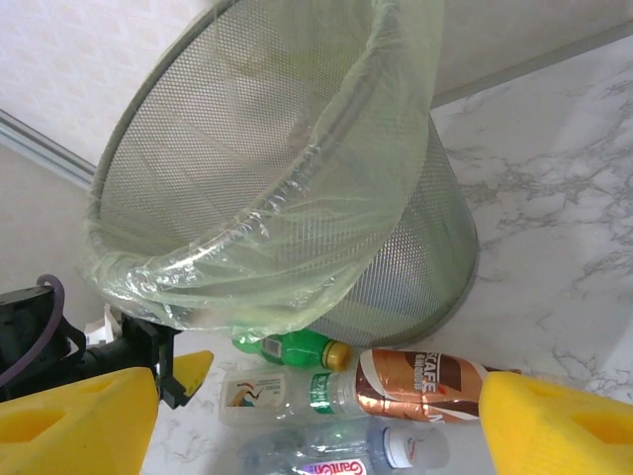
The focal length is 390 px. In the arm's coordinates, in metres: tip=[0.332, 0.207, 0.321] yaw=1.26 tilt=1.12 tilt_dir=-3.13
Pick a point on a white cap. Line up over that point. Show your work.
White cap: pixel (399, 440)
Spot straight below the gripper: (534, 468)
Gap right in the picture ≈ -0.093 m
Gap up in the picture ≈ 0.021 m
Picture right, in the arm's axes = (cos(yaw), sin(yaw)) = (cos(1.26), sin(1.26)) = (0.306, 0.952)
Picture up, in the arm's axes = (-sin(yaw), cos(yaw)) = (-0.952, 0.306)
Move = gap right × picture right + gap up × picture up = -0.093 × (0.306, 0.952) + 0.021 × (-0.952, 0.306) = (-0.048, -0.082) m
Target = tip + move = (0.332, 0.207) + (-0.048, -0.082) = (0.284, 0.125) m
Distance to move = √((-0.048)² + (-0.082)²) = 0.095 m
Already lined up (within 0.02 m)? 0.095 ≥ 0.02, so no
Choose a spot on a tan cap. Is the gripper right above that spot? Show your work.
Tan cap: pixel (337, 355)
Spot straight below the gripper: (534, 468)
Gap right in the picture ≈ -0.151 m
Gap up in the picture ≈ 0.103 m
Picture right, in the arm's axes = (cos(yaw), sin(yaw)) = (cos(1.26), sin(1.26)) = (0.306, 0.952)
Picture up, in the arm's axes = (-sin(yaw), cos(yaw)) = (-0.952, 0.306)
Move = gap right × picture right + gap up × picture up = -0.151 × (0.306, 0.952) + 0.103 × (-0.952, 0.306) = (-0.144, -0.112) m
Target = tip + move = (0.332, 0.207) + (-0.144, -0.112) = (0.188, 0.095) m
Distance to move = √((-0.144)² + (-0.112)²) = 0.182 m
Lined up (within 0.02 m)? 0.182 ≥ 0.02, so no
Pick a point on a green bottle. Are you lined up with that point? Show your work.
Green bottle: pixel (304, 348)
Spot straight below the gripper: (534, 468)
Gap right in the picture ≈ -0.186 m
Gap up in the picture ≈ 0.114 m
Picture right, in the arm's axes = (cos(yaw), sin(yaw)) = (cos(1.26), sin(1.26)) = (0.306, 0.952)
Picture up, in the arm's axes = (-sin(yaw), cos(yaw)) = (-0.952, 0.306)
Move = gap right × picture right + gap up × picture up = -0.186 × (0.306, 0.952) + 0.114 × (-0.952, 0.306) = (-0.165, -0.142) m
Target = tip + move = (0.332, 0.207) + (-0.165, -0.142) = (0.167, 0.065) m
Distance to move = √((-0.165)² + (-0.142)²) = 0.218 m
Lined up (within 0.02 m)? 0.218 ≥ 0.02, so no
